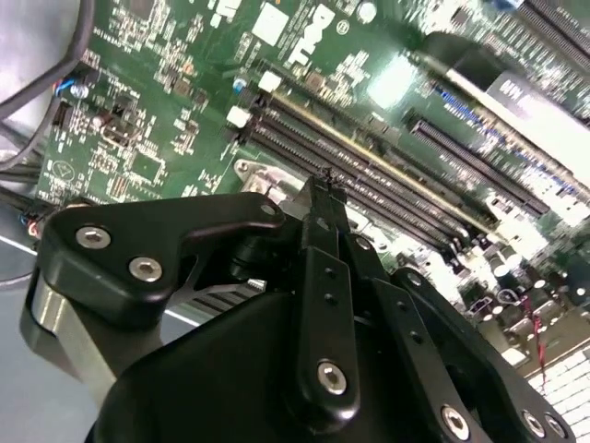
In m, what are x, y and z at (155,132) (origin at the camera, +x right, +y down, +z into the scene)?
(-0.072, -0.045, 0.188)

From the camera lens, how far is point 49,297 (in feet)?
0.233

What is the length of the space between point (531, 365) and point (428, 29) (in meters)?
0.204

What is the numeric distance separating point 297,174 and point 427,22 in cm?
9.2

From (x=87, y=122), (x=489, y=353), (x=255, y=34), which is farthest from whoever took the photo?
(x=87, y=122)

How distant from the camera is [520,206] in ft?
0.619

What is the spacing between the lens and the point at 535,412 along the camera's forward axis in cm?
8.0

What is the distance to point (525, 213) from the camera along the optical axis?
20.1 cm

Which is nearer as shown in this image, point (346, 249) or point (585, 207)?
point (346, 249)

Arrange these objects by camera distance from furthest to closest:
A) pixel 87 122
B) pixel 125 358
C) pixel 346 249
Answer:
pixel 87 122
pixel 346 249
pixel 125 358

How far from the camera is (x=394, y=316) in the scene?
3.43 inches

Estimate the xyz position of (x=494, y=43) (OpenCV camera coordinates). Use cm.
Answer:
(8.8, -7.7, 15.8)

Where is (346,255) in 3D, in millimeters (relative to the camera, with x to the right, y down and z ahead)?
(17, 11, 118)

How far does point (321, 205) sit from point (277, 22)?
85 mm

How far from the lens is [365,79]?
169mm

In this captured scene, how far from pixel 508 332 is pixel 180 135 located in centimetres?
23.1

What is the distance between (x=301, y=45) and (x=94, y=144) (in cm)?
12.1

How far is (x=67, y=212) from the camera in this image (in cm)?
7.5

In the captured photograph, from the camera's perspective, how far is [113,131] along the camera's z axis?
17.4cm

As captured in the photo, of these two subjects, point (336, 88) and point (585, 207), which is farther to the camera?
point (585, 207)

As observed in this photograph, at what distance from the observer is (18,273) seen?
0.213 meters

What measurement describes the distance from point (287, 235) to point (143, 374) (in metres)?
0.064
